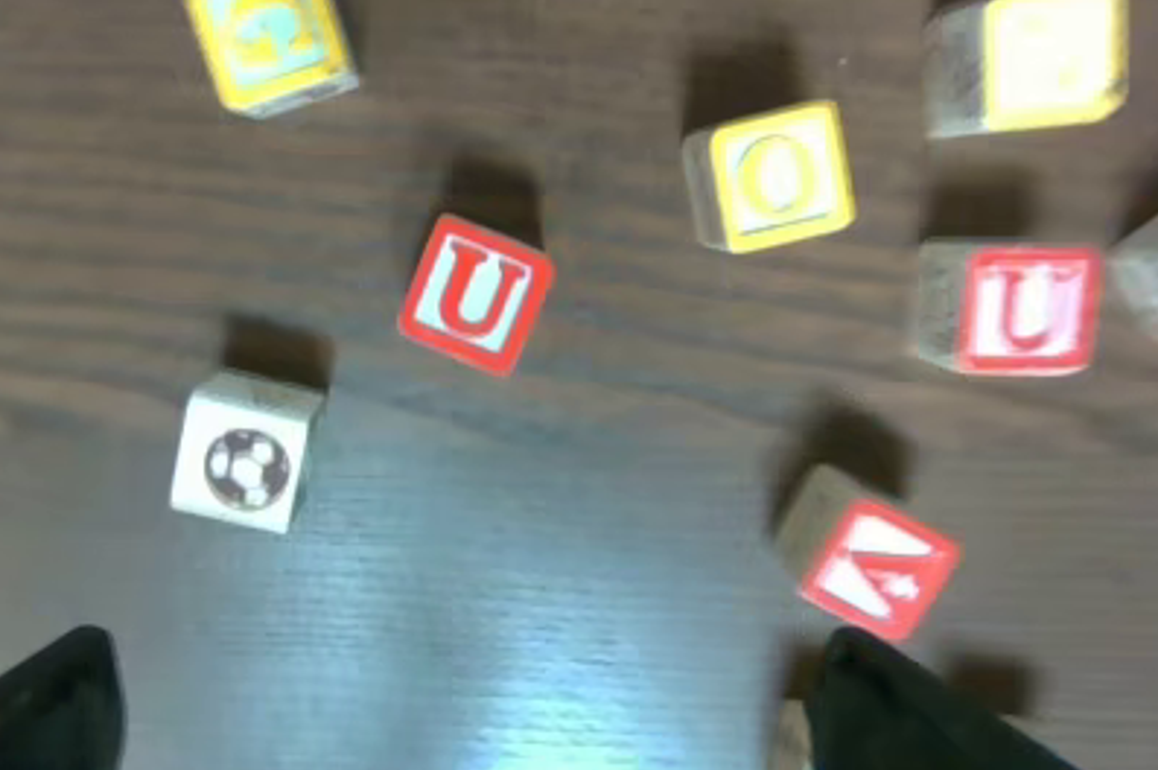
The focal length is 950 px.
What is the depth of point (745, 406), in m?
0.263
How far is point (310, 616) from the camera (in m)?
0.274
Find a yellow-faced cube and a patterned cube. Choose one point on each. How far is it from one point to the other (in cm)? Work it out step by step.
Yellow-faced cube: pixel (765, 161), depth: about 22.1 cm
Patterned cube: pixel (1025, 51), depth: about 21.4 cm
Difference in the image plane: about 6.3 cm
Depth difference = 22.1 - 21.4 = 0.7 cm
Total distance = sqrt(difference in the image plane^2 + depth difference^2) = sqrt(6.3^2 + 0.7^2) = 6.3 cm
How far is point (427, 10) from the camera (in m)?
0.245
